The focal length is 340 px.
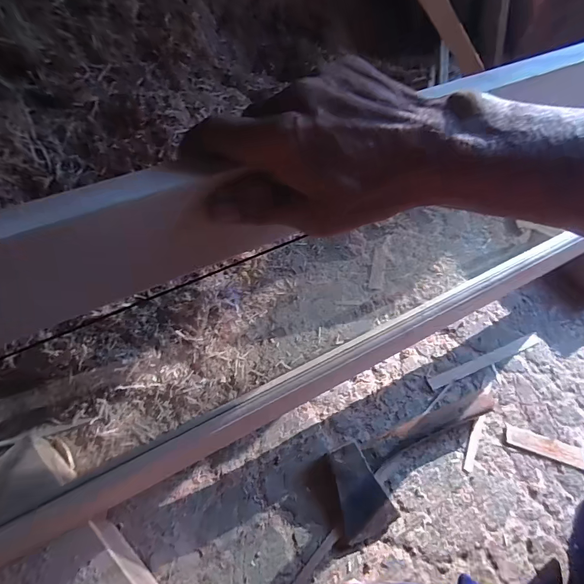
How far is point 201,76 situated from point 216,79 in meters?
0.030

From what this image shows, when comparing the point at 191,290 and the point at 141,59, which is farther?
the point at 141,59

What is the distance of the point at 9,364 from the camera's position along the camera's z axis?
1.600ft

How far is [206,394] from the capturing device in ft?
1.763

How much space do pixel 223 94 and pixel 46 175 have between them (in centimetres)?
35.6

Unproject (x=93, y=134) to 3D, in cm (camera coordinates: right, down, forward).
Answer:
(-32.9, -26.0, 56.9)

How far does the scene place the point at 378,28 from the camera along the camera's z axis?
87.8 cm

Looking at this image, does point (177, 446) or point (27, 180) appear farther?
point (27, 180)

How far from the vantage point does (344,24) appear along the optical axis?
0.877 meters

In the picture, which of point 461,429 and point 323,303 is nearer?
point 461,429

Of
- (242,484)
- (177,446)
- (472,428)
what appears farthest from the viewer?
(472,428)

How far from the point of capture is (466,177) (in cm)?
17.2

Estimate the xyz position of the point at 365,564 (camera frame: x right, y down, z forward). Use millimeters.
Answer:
(97, 360, 454)

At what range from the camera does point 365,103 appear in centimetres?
17.9

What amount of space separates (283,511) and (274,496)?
0.023 metres

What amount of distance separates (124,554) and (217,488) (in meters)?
0.128

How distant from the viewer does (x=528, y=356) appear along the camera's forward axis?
0.606 meters

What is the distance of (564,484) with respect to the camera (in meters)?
0.508

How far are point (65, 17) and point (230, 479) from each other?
760mm

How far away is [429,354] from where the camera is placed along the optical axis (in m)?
0.606

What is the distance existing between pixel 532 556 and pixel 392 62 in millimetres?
1021

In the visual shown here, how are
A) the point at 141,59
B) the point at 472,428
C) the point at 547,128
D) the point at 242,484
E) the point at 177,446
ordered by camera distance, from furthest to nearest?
the point at 141,59, the point at 472,428, the point at 242,484, the point at 177,446, the point at 547,128

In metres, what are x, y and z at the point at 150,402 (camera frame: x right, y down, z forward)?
(-0.214, 0.168, 0.521)
